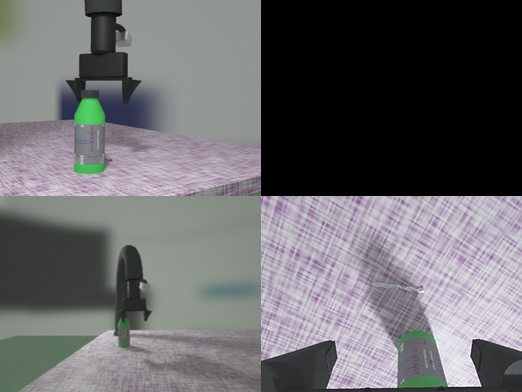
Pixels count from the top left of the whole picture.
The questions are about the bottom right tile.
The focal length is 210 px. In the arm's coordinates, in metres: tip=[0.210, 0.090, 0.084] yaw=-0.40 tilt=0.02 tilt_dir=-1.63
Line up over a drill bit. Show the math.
Drill bit: pixel (396, 286)
Going straight down, the gripper lands at: (403, 293)
Gap right in the picture ≈ -0.007 m
Gap up in the picture ≈ 0.010 m
Picture right, in the arm's axes = (cos(yaw), sin(yaw)) = (cos(-0.40), sin(-0.40)) = (0.921, -0.389)
Picture up, in the arm's axes = (-sin(yaw), cos(yaw)) = (0.389, 0.921)
Move = gap right × picture right + gap up × picture up = -0.007 × (0.921, -0.389) + 0.010 × (0.389, 0.921) = (-0.003, 0.012) m
New position = tip + move = (0.210, 0.090) + (-0.003, 0.012) = (0.207, 0.102) m
Distance to move = √((-0.003)² + 0.012²) = 0.012 m
Lined up to begin with (within 0.02 m)? 0.012 < 0.02, so yes
